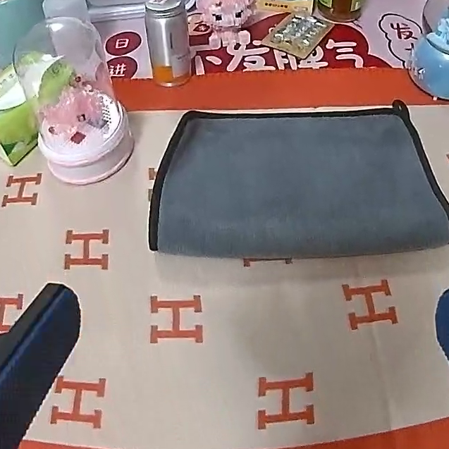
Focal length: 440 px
Which of the two, the snow globe at <445, 63> or the grey towel at <277, 183>, is physically smaller?
the snow globe
To put the snow globe at <445, 63> at the grey towel at <277, 183>, which way in the frame must it move? Answer with up or down.
down
In the camera view, which way is the grey towel at <277, 183> from the snow globe at <445, 63>: left or right?
left
